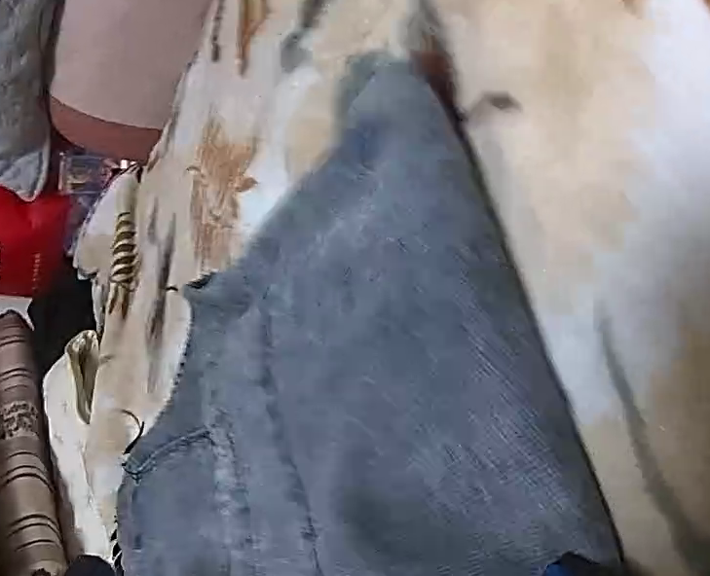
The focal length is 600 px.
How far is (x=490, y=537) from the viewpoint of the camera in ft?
0.412

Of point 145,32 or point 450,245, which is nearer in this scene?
point 450,245

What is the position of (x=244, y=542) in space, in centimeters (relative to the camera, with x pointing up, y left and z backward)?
(-11.3, 4.9, -24.6)

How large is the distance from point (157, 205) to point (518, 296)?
0.534 m

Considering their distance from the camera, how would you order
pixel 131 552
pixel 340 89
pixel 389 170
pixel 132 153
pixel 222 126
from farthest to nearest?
pixel 132 153 > pixel 222 126 > pixel 131 552 > pixel 340 89 > pixel 389 170

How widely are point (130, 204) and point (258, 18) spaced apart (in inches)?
18.11

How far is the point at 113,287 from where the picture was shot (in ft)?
2.267

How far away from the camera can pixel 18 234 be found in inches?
31.70

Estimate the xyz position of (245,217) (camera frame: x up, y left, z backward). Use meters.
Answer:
(0.041, 0.062, -0.336)

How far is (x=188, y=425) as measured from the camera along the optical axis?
0.343 meters

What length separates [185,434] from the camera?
1.118ft

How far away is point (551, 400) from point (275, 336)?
0.447ft

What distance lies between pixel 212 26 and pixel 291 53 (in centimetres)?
26.7

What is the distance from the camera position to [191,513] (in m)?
0.305

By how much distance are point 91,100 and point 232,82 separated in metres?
0.386

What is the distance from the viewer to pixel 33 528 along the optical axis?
64.7 cm

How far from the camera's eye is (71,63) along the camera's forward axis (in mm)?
648

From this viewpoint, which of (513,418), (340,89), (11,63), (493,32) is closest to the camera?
(513,418)

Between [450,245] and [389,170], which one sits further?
[389,170]

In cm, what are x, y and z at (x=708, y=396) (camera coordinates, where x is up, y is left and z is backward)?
(-1.7, -6.4, -9.2)

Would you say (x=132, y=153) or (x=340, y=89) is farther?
(x=132, y=153)

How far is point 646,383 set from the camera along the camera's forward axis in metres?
0.104

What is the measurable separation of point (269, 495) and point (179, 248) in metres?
0.301
